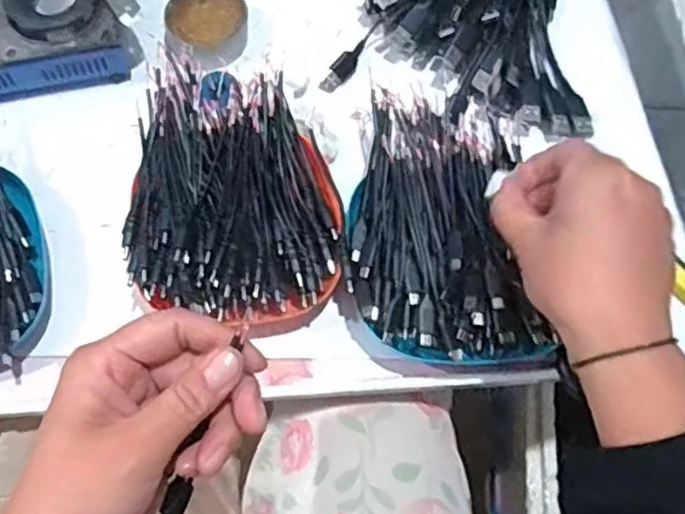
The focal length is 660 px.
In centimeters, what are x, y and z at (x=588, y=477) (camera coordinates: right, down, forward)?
(11.4, 10.5, 34.7)

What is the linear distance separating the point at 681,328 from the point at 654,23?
629 millimetres

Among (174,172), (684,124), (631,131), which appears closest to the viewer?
(174,172)

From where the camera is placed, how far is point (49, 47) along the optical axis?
0.45 meters

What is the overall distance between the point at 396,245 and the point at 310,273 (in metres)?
0.06

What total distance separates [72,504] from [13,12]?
0.36 m

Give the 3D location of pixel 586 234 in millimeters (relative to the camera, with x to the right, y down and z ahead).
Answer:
(112, -12, 335)

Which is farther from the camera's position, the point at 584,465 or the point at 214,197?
the point at 214,197

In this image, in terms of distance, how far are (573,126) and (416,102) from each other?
12.1 cm

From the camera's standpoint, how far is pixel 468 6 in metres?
0.50

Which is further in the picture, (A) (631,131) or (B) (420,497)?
(A) (631,131)

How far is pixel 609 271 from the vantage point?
0.33 metres

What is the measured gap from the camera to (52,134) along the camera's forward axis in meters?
0.47

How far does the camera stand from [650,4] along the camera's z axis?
3.171 ft

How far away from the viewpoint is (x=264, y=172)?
43.3 centimetres

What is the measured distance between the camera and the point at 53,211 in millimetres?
455

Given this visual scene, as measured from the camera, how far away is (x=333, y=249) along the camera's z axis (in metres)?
0.43

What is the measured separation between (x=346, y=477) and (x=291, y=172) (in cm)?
20.6

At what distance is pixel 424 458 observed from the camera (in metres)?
0.46

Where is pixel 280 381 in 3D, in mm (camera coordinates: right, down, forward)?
(-42, 78, 422)

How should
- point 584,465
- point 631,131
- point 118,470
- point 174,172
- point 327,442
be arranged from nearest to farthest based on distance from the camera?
point 118,470 → point 584,465 → point 174,172 → point 327,442 → point 631,131

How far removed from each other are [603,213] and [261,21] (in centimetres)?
31.1
